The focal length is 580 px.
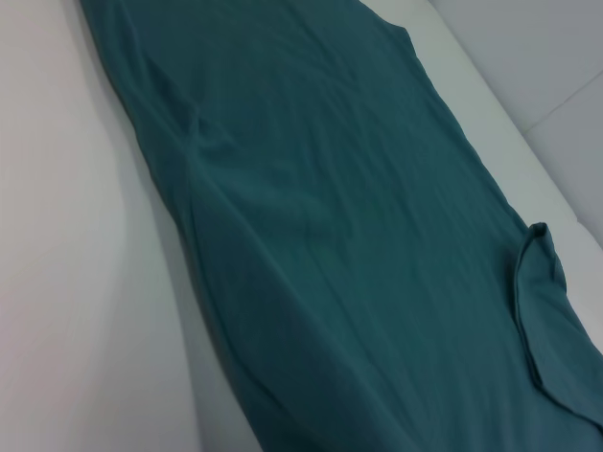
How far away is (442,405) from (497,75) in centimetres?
91.7

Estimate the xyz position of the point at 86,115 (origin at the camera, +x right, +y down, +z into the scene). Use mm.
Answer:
(-98, -51, 269)

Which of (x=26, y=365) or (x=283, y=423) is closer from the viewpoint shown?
(x=26, y=365)

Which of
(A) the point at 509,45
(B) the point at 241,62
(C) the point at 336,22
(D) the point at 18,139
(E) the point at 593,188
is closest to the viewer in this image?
(D) the point at 18,139

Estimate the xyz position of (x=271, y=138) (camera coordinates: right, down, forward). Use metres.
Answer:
(-0.019, -0.056, 0.370)

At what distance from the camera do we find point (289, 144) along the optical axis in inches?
15.10

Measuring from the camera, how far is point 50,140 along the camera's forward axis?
0.244 meters

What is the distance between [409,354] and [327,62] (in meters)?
0.309

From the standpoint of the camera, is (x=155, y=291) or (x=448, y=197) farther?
(x=448, y=197)

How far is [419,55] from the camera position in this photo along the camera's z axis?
2.771 ft

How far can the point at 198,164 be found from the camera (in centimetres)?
29.0

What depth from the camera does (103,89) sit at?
289 mm

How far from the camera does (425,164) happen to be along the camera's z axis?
0.555 meters

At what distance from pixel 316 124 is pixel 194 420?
0.883ft

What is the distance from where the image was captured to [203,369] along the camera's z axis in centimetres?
23.4

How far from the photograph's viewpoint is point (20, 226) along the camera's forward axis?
21.1cm

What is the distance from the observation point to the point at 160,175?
0.274 metres

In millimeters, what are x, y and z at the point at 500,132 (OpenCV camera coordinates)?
(309, -145, 916)

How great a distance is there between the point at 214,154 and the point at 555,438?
293 mm

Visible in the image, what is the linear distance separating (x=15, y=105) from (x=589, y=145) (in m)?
0.933

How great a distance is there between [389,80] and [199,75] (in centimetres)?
33.7

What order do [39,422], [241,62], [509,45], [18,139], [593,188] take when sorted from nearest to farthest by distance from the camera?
[39,422] < [18,139] < [241,62] < [593,188] < [509,45]

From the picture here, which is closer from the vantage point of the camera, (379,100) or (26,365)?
(26,365)
